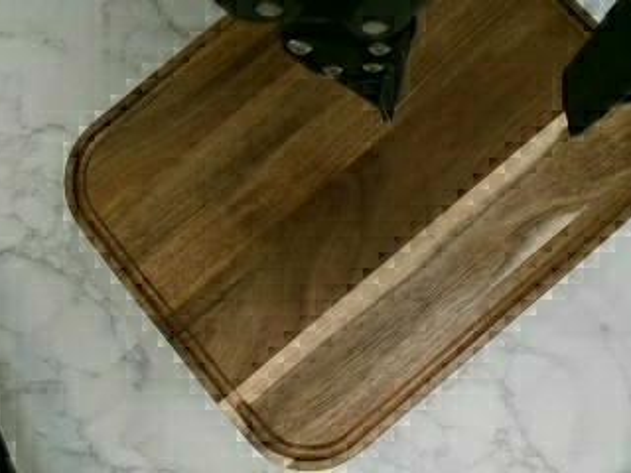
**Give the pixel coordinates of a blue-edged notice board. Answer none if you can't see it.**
none

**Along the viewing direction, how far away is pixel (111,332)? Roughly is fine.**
approx. 46 cm

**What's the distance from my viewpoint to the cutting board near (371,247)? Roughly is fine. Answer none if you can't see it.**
approx. 44 cm

